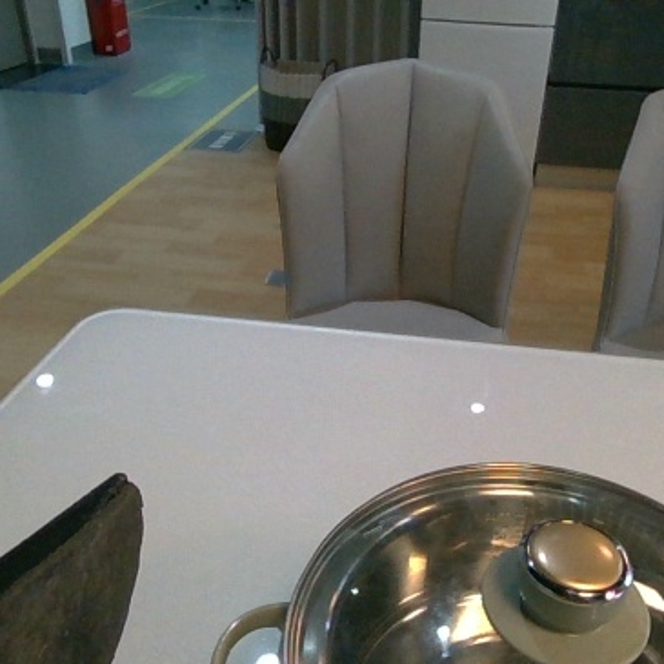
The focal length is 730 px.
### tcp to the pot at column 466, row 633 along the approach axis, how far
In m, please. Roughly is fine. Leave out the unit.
0.20

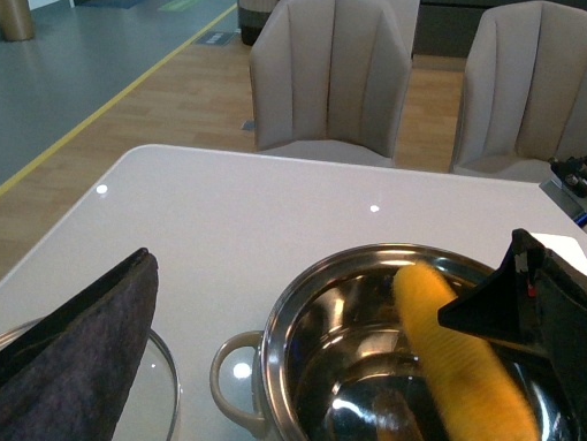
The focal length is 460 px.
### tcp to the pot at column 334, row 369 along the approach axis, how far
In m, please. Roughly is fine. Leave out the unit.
0.18

